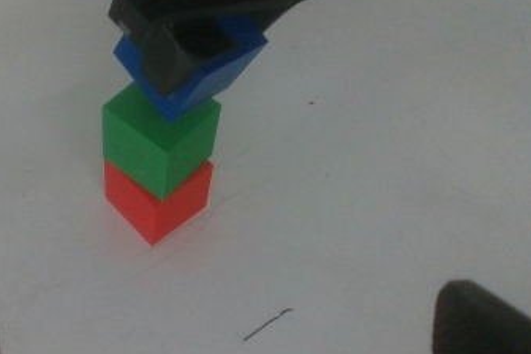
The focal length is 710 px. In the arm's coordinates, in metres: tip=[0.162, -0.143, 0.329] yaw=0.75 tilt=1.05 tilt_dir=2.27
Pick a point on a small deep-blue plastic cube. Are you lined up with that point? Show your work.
Small deep-blue plastic cube: pixel (210, 79)
Spot straight below the gripper: below the image
Offset right in the image ≈ 0.016 m
Offset up in the image ≈ 0.200 m
Image right, in the arm's axes = (cos(yaw), sin(yaw)) = (cos(0.75), sin(0.75)) = (0.732, 0.682)
Image up, in the arm's axes = (-sin(yaw), cos(yaw)) = (-0.682, 0.732)
Move = offset right * image right + offset up * image up = 0.016 * (0.732, 0.682) + 0.200 * (-0.682, 0.732) = (-0.125, 0.157) m
Goal = tip + move = (0.162, -0.143) + (-0.125, 0.157) = (0.037, 0.014) m
Distance to move = sqrt((-0.125)^2 + 0.157^2) = 0.201 m
Lined up (within 0.02 m)? 0.201 >= 0.02, so no
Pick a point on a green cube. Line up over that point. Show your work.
Green cube: pixel (158, 150)
Spot straight below the gripper: below the image
Offset right in the image ≈ -0.010 m
Offset up in the image ≈ 0.205 m
Image right, in the arm's axes = (cos(yaw), sin(yaw)) = (cos(0.75), sin(0.75)) = (0.732, 0.682)
Image up, in the arm's axes = (-sin(yaw), cos(yaw)) = (-0.682, 0.732)
Move = offset right * image right + offset up * image up = -0.010 * (0.732, 0.682) + 0.205 * (-0.682, 0.732) = (-0.147, 0.143) m
Goal = tip + move = (0.162, -0.143) + (-0.147, 0.143) = (0.015, 0.000) m
Distance to move = sqrt((-0.147)^2 + 0.143^2) = 0.205 m
Lined up before the move (within 0.02 m)? 0.205 >= 0.02, so no
